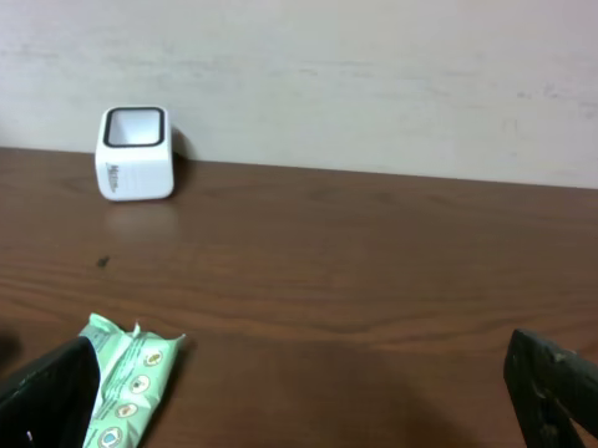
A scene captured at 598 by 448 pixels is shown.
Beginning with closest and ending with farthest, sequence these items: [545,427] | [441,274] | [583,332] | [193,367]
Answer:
[545,427] < [193,367] < [583,332] < [441,274]

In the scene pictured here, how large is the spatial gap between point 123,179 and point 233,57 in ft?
0.721

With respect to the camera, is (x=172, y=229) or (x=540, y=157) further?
(x=540, y=157)

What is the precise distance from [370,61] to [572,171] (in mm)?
344

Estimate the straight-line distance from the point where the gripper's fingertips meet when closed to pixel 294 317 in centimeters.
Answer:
25.0

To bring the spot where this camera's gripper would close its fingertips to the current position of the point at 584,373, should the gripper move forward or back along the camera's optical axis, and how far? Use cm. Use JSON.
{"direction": "back", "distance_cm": 2.4}

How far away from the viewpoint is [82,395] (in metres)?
0.091

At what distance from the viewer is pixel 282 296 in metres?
0.364

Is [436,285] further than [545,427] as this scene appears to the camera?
Yes

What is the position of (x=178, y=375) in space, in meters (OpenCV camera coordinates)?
(-0.085, 0.108, 0.286)

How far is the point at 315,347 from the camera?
1.035 ft

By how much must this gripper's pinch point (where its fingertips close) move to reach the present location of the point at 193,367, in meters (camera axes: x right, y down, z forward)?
(-0.075, 0.070, 0.198)

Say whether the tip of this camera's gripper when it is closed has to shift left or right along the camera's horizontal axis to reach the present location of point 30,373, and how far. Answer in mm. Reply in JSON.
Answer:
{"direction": "left", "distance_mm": 50}

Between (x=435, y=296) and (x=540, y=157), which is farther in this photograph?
(x=540, y=157)

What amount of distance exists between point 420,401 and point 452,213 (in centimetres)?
29.7

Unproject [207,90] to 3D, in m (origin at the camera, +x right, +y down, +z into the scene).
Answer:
(-0.129, -0.190, 0.568)

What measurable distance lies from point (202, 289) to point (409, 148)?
1.243 feet

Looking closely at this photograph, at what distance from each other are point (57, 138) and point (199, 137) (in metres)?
0.227

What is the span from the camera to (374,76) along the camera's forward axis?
0.545m

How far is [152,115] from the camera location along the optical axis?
52.6 centimetres

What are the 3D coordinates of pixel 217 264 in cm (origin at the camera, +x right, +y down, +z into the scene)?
(-8.0, 4.0, 39.9)

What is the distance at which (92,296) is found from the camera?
35.0 cm

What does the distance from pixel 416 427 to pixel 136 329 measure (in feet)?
0.673

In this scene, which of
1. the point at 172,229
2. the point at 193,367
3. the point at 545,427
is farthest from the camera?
the point at 172,229

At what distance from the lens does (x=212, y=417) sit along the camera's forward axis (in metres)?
0.260

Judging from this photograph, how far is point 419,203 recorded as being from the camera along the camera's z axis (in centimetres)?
53.7

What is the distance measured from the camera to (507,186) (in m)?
0.600
